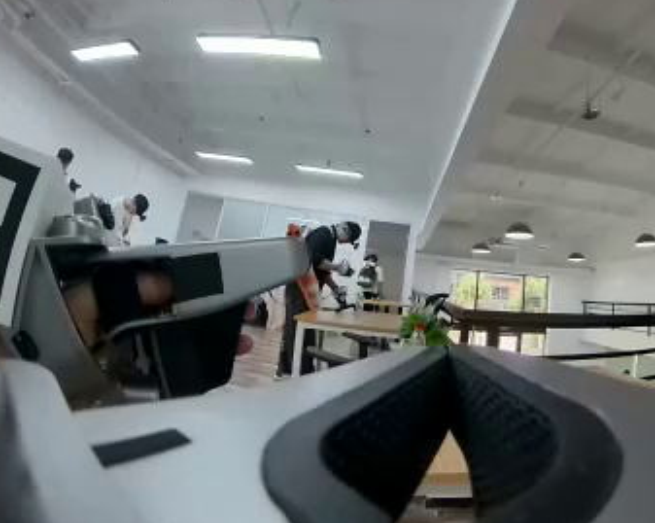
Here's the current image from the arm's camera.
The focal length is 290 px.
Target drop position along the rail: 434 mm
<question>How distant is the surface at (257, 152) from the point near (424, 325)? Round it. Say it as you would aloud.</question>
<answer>Twenty-two feet.</answer>
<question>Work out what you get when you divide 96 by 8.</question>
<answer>Dividing 96 by 8 gives 12.</answer>
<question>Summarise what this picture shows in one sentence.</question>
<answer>A tilted view past a gripper's dark, textured fingers shows a bright, high-ceilinged room where several people in dark caps stand near tables and equipment.</answer>
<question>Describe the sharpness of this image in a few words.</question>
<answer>Somewhat soft and slightly blurry.</answer>
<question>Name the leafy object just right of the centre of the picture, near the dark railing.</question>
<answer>It is a green plant with a bit of red in it.</answer>
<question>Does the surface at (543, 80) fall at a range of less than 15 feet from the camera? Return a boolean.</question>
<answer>True</answer>
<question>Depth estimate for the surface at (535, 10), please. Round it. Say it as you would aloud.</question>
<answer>Two feet.</answer>
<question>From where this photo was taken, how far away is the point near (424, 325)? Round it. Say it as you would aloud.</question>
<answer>Three feet.</answer>
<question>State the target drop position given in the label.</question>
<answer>434 mm</answer>
